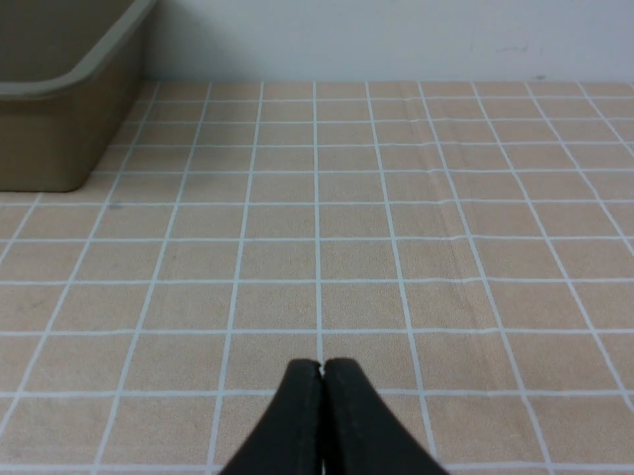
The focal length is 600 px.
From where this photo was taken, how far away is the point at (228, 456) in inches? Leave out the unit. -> 10.2
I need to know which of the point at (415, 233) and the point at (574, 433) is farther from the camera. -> point at (415, 233)
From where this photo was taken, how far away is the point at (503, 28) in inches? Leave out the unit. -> 21.2
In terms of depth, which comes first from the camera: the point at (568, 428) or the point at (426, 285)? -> point at (568, 428)
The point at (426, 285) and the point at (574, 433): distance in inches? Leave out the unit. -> 4.3
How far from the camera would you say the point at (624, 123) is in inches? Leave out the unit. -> 19.9
